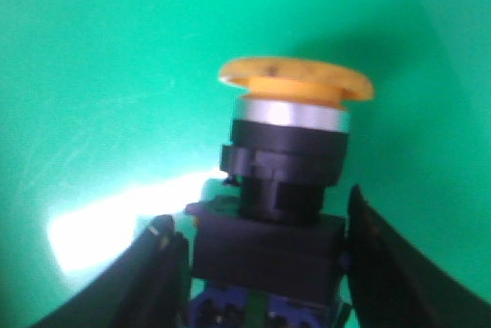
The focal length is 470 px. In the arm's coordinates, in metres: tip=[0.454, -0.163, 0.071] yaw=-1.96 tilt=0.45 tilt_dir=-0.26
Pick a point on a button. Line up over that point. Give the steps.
Button: at (299, 81)
Spot straight below the gripper: (267, 247)
Error right in the image ≈ 0.009 m
Error up in the image ≈ 0.039 m
Image right, in the arm's axes = (cos(yaw), sin(yaw)) = (cos(-1.96), sin(-1.96)) = (-0.379, -0.925)
Image up, in the arm's axes = (-sin(yaw), cos(yaw)) = (0.925, -0.379)
Move = error right × image right + error up × image up = 0.009 × (-0.379, -0.925) + 0.039 × (0.925, -0.379) = (0.033, -0.023) m
Goal = tip + move = (0.454, -0.163) + (0.033, -0.023) = (0.487, -0.186) m
Distance to move = √(0.033² + (-0.023)²) = 0.040 m
Lined up to begin with (within 0.02 m)? 0.040 ≥ 0.02, so no
